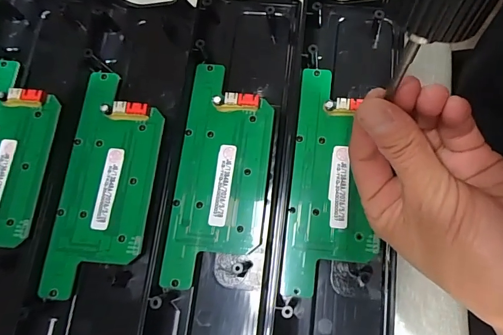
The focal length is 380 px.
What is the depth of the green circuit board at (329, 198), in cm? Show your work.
Edge pixels: (329, 70), (306, 298)
True span ≈ 13.9 cm
Span in the image = sqrt((329 - 306)^2 + (298 - 70)^2) = 229 px
Distance from the camera = focal length * true span / span in the image = 380 * 13.9 / 229 = 23.1 cm
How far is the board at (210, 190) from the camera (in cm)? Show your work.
Edge pixels: (220, 64), (181, 291)
True span ≈ 14.1 cm
Span in the image = sqrt((220 - 181)^2 + (291 - 64)^2) = 230 px
Distance from the camera = focal length * true span / span in the image = 380 * 14.1 / 230 = 23.3 cm
